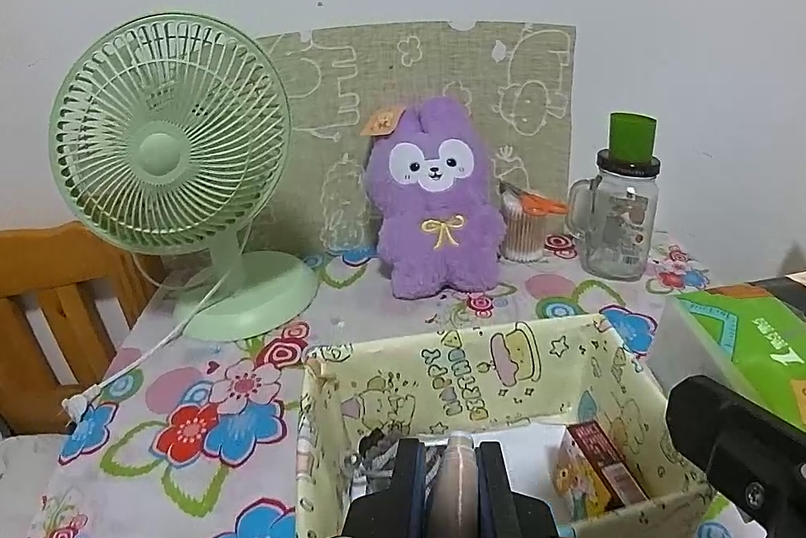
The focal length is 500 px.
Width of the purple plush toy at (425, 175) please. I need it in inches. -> 4.7 inches
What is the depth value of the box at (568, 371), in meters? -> 0.334 meters
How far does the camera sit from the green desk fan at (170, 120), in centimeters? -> 31.6 centimeters
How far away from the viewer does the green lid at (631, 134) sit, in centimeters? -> 46.7 centimeters
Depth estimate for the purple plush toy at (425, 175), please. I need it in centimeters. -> 50.1 centimeters
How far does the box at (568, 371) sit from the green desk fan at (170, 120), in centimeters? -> 35.2 centimeters
